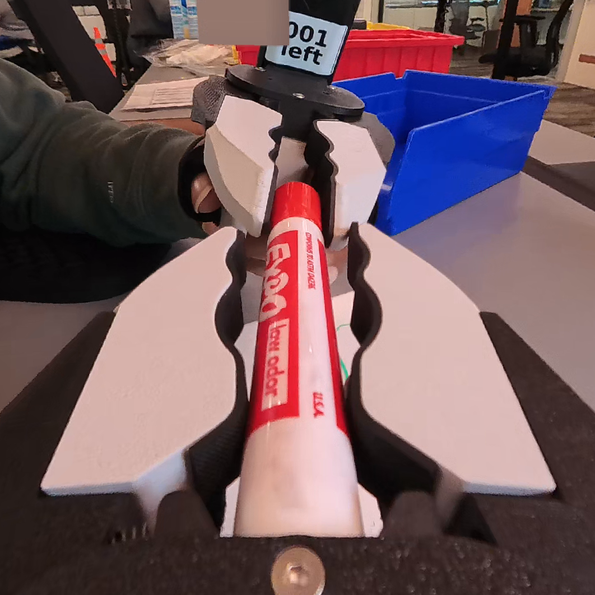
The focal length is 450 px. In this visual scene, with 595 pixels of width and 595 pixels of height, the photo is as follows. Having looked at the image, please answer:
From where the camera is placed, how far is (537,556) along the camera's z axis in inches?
2.26

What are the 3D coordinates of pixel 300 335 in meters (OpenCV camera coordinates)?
(0.001, 0.007, 0.084)

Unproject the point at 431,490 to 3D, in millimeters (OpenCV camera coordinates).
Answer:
(19, 27, 67)

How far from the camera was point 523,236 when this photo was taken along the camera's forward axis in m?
0.417

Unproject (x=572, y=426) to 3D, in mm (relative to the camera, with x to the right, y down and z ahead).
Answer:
(43, 19, 72)

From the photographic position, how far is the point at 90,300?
0.341 m

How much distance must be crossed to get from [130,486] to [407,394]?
0.145ft

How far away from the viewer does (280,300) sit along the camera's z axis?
3.75 inches

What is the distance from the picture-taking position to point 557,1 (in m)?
3.998

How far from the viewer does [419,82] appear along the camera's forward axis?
0.619 meters

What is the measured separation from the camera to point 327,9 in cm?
21.4

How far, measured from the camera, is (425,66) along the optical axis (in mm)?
819

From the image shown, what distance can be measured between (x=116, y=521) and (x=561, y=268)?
39.3 cm

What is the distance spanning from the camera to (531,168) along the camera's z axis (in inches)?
22.42
